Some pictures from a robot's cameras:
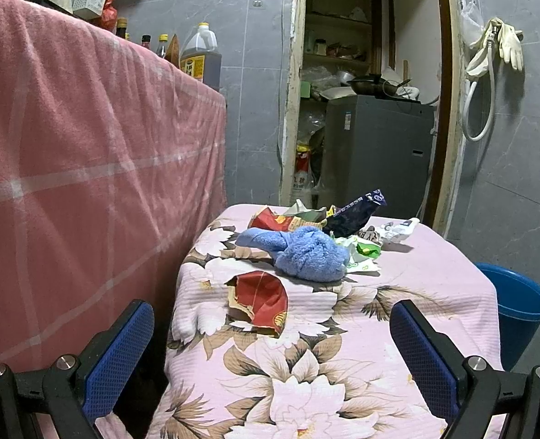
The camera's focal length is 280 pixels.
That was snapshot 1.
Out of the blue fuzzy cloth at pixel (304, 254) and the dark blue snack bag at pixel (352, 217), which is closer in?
the blue fuzzy cloth

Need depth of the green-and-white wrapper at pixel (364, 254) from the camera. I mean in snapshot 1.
around 14.2 inches

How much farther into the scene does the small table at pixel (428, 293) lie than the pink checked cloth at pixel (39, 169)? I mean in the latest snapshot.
around 6.8 inches

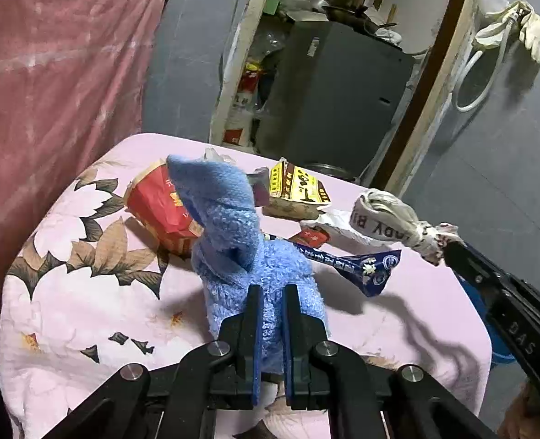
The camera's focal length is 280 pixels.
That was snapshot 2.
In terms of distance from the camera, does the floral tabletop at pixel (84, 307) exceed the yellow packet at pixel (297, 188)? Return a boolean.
false

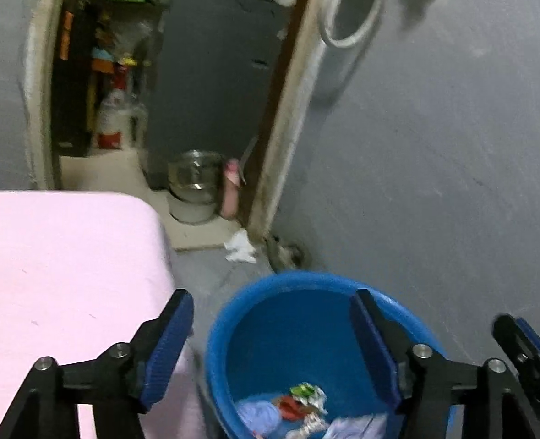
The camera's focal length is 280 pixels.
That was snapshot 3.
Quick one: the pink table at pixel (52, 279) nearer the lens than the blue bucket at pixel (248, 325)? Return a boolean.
true

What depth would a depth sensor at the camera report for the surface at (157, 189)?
around 45.1 inches

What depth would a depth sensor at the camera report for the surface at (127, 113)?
around 52.9 inches

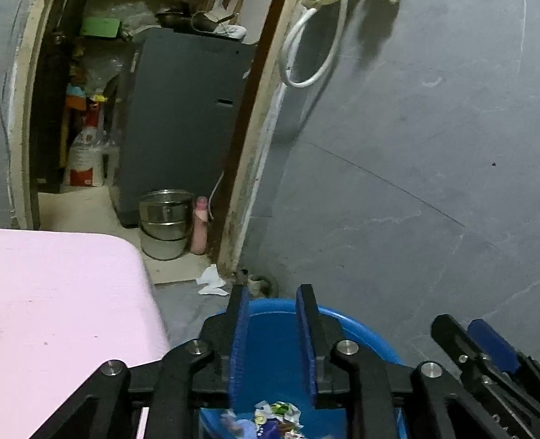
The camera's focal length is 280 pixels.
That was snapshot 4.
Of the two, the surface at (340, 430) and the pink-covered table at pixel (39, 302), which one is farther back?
the surface at (340, 430)

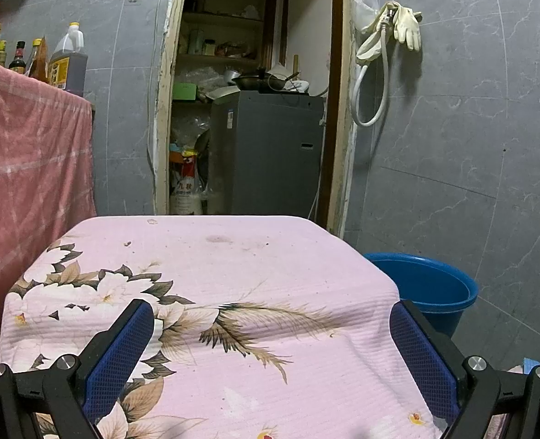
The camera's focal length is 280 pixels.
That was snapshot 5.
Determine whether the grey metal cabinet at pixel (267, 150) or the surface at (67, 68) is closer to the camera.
the surface at (67, 68)

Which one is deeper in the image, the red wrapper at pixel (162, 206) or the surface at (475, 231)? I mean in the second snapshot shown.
the surface at (475, 231)

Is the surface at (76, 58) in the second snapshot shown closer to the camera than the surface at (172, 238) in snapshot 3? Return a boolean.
true

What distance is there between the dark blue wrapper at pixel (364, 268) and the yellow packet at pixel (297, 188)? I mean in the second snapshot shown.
around 6.5 inches

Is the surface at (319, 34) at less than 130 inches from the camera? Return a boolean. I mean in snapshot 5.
true

